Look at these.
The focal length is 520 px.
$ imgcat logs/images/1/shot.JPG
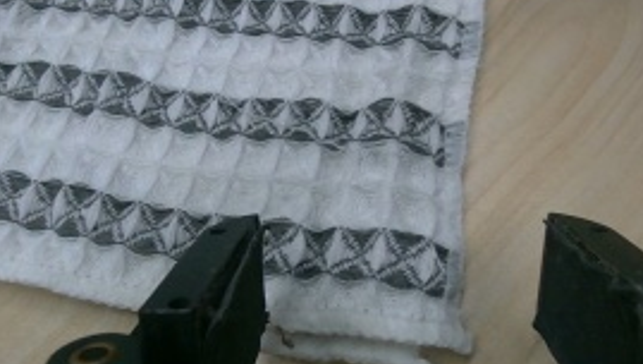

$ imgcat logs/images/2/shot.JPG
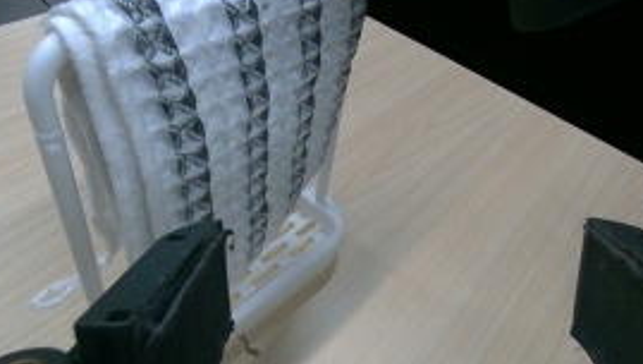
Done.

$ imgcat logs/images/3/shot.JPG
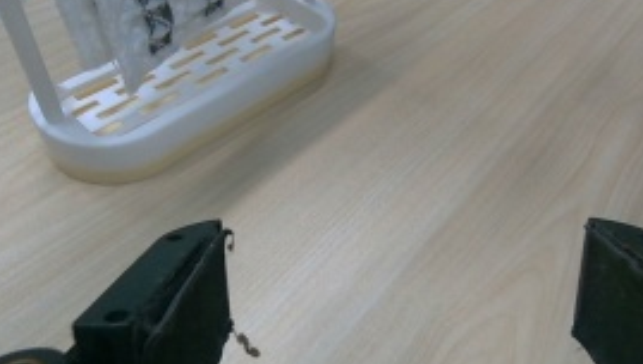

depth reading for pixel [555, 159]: 27.4 centimeters
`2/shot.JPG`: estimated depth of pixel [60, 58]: 14.8 centimeters
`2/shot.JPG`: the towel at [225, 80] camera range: 18.5 centimeters
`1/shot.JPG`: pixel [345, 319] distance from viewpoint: 10.9 centimeters
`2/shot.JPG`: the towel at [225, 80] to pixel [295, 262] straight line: 15.2 centimeters
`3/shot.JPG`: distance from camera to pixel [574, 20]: 37.5 centimeters
